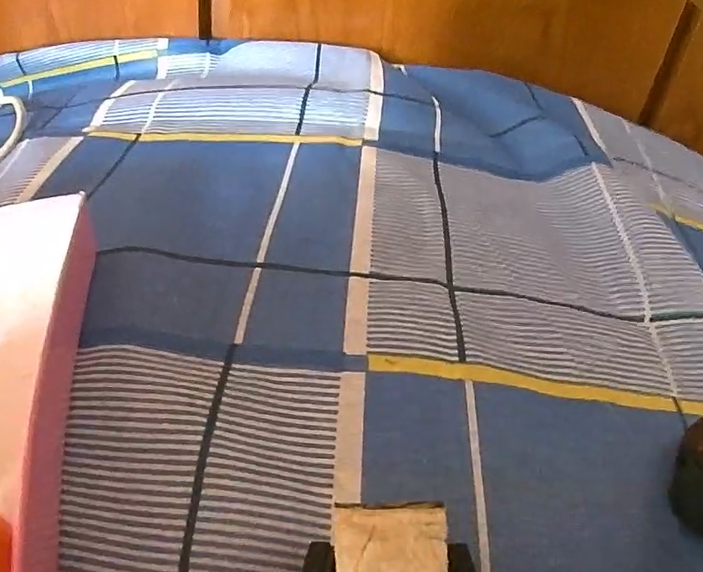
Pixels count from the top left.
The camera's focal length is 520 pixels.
camera range to point (421, 366) (m): 0.170
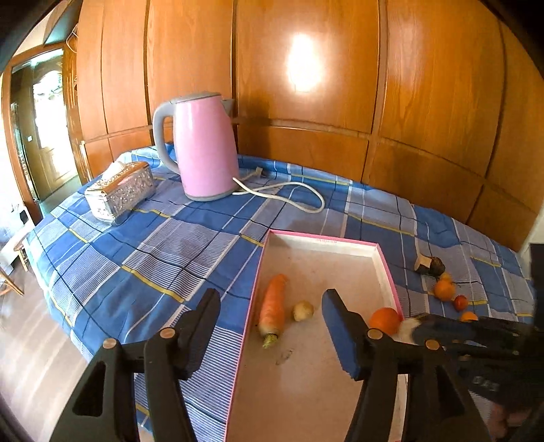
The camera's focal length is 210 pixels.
camera range to point (175, 307) (m): 0.244
